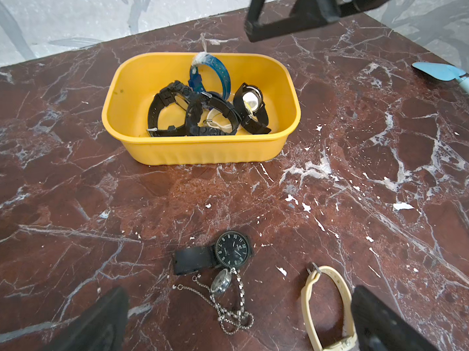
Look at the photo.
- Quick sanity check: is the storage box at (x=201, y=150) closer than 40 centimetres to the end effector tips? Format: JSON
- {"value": true}
